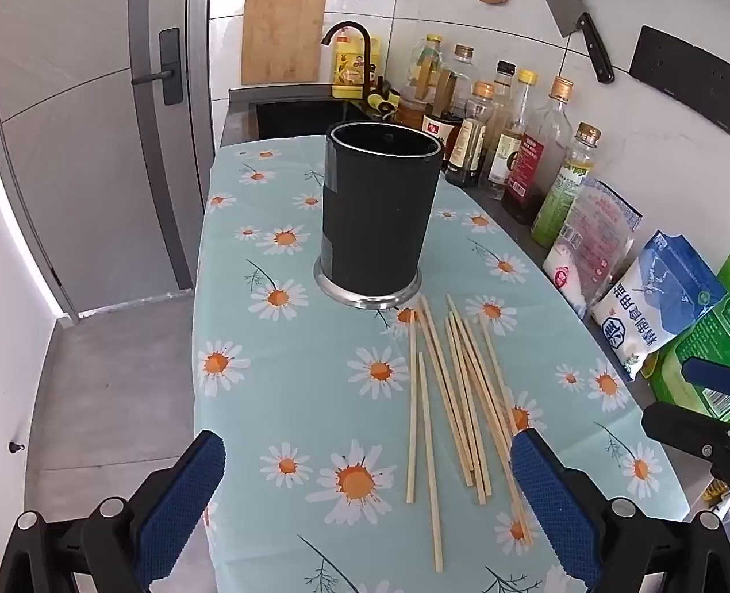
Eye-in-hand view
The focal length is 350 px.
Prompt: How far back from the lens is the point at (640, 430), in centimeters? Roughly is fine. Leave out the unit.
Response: 28

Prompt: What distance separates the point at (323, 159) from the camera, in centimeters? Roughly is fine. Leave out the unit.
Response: 63

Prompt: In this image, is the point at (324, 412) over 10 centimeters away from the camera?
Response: yes

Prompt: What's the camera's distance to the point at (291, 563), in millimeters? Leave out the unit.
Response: 184

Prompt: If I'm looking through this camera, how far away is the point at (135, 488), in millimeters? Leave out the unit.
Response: 892

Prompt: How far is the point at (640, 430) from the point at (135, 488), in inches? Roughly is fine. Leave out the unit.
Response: 53

